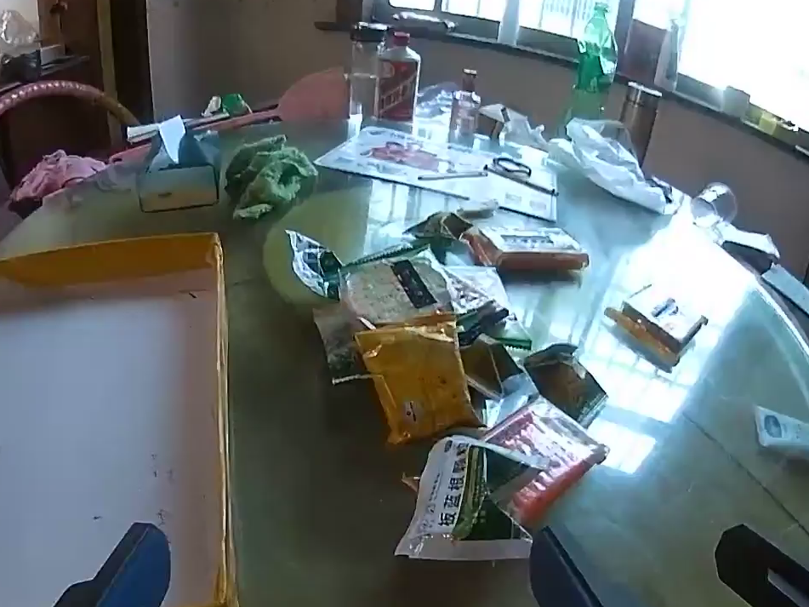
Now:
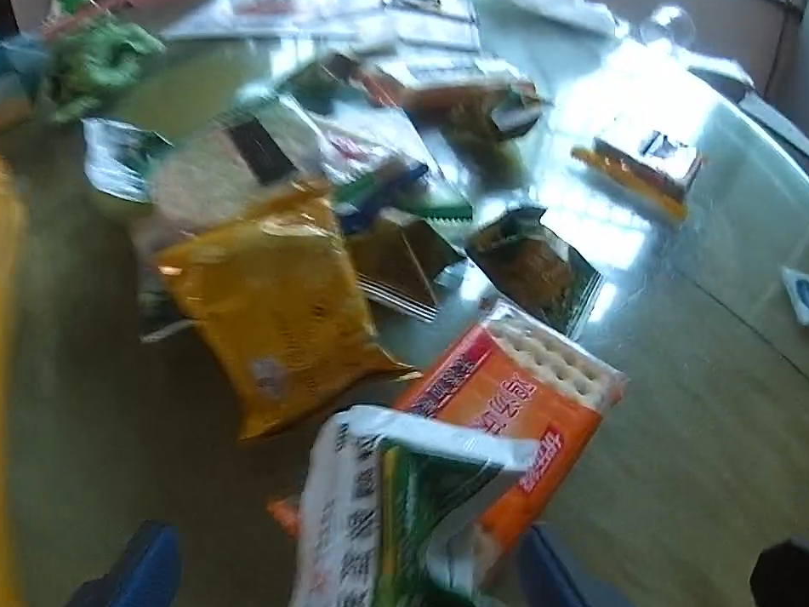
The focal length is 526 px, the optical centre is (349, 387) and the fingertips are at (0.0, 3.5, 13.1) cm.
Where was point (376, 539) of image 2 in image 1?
[464, 489]
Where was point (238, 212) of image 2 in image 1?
[403, 320]
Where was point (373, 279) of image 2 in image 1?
[470, 372]
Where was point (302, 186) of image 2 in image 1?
[440, 312]
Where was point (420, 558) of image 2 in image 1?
[486, 495]
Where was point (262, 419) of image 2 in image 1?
[401, 434]
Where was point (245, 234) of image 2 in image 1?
[408, 333]
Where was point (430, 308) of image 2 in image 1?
[499, 395]
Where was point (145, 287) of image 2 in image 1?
[331, 351]
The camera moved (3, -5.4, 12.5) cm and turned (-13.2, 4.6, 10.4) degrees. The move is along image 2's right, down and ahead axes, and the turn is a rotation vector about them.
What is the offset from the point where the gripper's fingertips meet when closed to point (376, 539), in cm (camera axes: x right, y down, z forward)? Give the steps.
In image 1: (464, 489)
Lens distortion: small
Corrected for the turn = (464, 489) rotated by (13.2, -4.6, -10.4) degrees = (424, 349)
Parallax in y = 349 − 539 = -190 px
Pixels from centre = 349 − 387 = -38 px
Depth = (focal length × move down − pixels from centre × move ahead) ÷ parallax = (526 × (-5.4) − (-38) × 12.5) ÷ (-190) = (-2840.4 − (-475)) ÷ (-190) = -2365.4 ÷ (-190) = 12.4 cm
Right of the camera = (x − centre x) × depth ÷ focal length = (376 − 349) × 12.4 ÷ 526 = 0.6 cm
Down from the camera = (y − centre y) × depth ÷ focal length = (539 − 387) × 12.4 ÷ 526 = 3.6 cm
Offset = (right, down, depth) − fingertips = (0.6, 3.6, 12.4) − (0.0, 3.5, 13.1) = (0.6, 0.1, -0.7) cm
Between the fingers? yes
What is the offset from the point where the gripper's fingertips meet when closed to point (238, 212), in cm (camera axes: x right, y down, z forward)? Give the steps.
In image 1: (403, 320)
Lens distortion: small
Corrected for the turn = (403, 320) rotated by (13.2, -4.6, -10.4) degrees = (337, 186)
Parallax in x = 337 − 238 = 99 px
Pixels from centre = 337 − 349 = -12 px
Depth = (focal length × move right − pixels from centre × move ahead) ÷ parallax = (526 × 3 − (-12) × 12.5) ÷ 99 = (1578 − (-150)) ÷ 99 = 1728 ÷ 99 = 17.5 cm
Right of the camera ≈ -3.9 cm
Down from the camera ≈ -6.1 cm
Offset = (right, down, depth) − fingertips = (-3.9, -6.1, 17.5) − (0.0, 3.5, 13.1) = (-3.9, -9.6, 4.4) cm
Between the fingers? no
